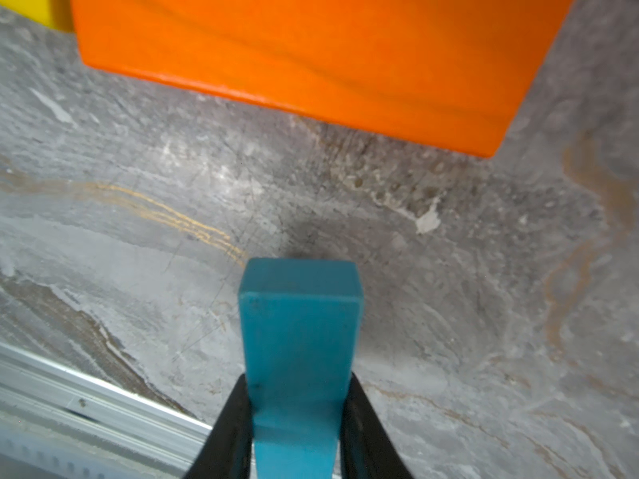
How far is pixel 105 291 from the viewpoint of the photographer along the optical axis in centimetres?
10.1

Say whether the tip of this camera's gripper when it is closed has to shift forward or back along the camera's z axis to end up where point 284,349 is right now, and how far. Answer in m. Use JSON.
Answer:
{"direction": "back", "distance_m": 0.024}

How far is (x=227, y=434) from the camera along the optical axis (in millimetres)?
66

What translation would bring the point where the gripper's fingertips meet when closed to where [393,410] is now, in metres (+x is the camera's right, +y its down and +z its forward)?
(0.039, 0.021, 0.027)

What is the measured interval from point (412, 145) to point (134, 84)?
0.075 m

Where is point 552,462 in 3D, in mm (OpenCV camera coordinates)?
(103, 93, 130)

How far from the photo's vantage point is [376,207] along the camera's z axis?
0.079 meters

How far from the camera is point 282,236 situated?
0.085 metres

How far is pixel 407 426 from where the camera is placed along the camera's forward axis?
0.415 ft

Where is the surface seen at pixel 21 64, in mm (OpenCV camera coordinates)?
(-81, -44, 65)

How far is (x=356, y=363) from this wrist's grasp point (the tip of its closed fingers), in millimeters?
27

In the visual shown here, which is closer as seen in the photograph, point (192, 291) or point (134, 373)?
point (192, 291)

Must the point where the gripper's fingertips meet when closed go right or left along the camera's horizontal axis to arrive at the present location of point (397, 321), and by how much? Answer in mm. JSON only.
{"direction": "right", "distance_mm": 35}

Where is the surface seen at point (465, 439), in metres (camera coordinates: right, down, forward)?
(0.065, 0.084, 0.128)

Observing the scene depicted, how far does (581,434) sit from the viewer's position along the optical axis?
0.120m

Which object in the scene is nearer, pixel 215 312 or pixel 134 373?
pixel 215 312

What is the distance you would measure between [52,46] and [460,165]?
110 mm

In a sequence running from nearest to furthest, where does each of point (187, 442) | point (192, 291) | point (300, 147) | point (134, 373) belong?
1. point (300, 147)
2. point (192, 291)
3. point (134, 373)
4. point (187, 442)

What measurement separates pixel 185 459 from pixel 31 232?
0.151m

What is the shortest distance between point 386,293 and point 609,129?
6.5 cm

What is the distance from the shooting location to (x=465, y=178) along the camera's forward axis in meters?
0.074

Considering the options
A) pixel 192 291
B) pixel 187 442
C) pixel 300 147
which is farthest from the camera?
pixel 187 442

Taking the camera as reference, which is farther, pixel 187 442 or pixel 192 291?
pixel 187 442

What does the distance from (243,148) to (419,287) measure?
68 millimetres

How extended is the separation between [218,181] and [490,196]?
0.250 feet

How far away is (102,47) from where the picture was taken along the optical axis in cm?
5.1

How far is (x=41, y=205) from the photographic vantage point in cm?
8.4
